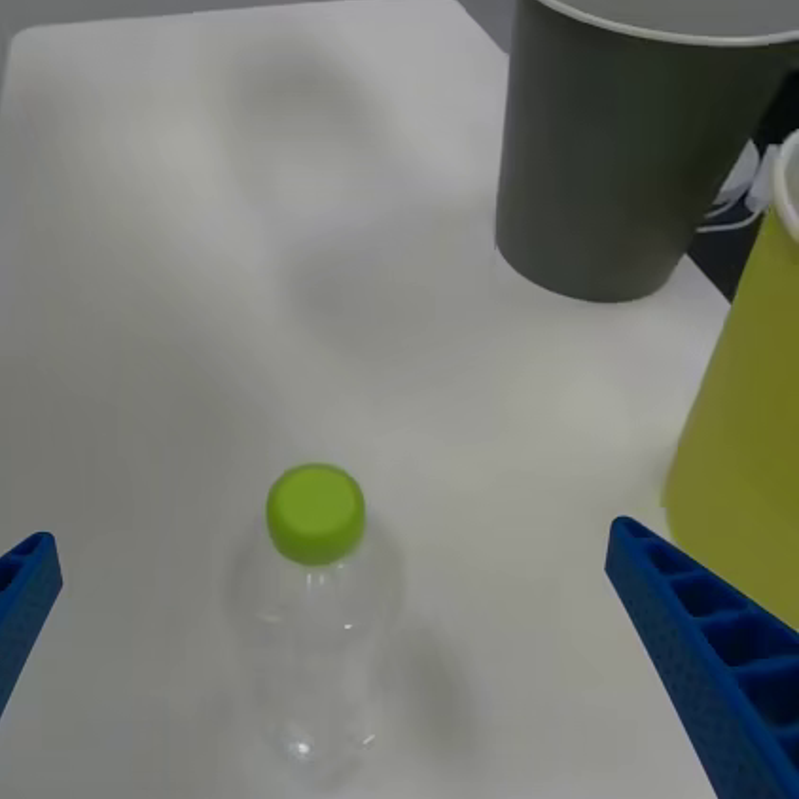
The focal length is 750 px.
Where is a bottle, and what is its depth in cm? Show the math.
Pixel: (315, 610)
Opposite edges: (229, 604), (388, 632)
Span in the image = sqrt((388 - 229)^2 + (632 - 604)^2) = 161 px
Physical span: about 5.6 cm
Depth = focal length * physical span / span in the image = 750 * 5.6 / 161 = 26.1 cm
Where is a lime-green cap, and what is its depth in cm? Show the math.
Pixel: (305, 512)
Opposite edges: (315, 464), (315, 565)
Span in the image = 565 - 464 = 101 px
Physical span: about 3.1 cm
Depth = focal length * physical span / span in the image = 750 * 3.1 / 101 = 23.0 cm
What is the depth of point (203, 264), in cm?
63.3
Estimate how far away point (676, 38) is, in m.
0.429
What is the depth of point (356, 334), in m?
0.579
